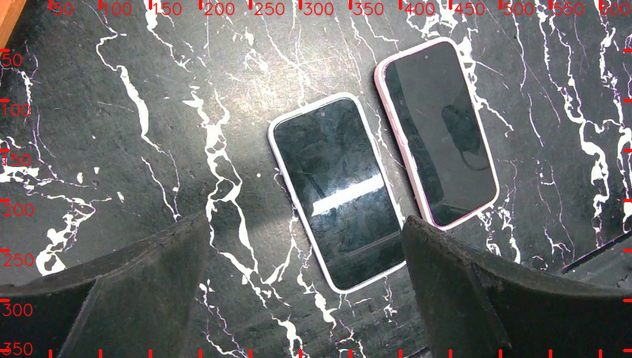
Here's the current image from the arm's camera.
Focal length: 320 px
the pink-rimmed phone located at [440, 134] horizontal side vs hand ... right
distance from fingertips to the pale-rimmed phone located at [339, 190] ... 10.9 cm
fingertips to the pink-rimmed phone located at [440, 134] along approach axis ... 11.9 cm
